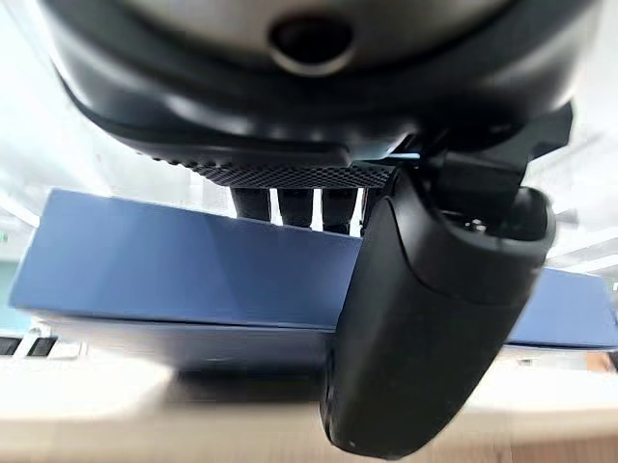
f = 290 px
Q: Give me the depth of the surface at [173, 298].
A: 9.4 centimeters
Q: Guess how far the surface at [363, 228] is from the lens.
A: 11.8 centimeters
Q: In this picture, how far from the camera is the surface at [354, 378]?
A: 7.6 centimeters
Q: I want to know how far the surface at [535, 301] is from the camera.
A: 14.2 centimeters
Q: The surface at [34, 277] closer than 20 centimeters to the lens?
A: yes
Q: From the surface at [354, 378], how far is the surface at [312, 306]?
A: 2.9 centimeters
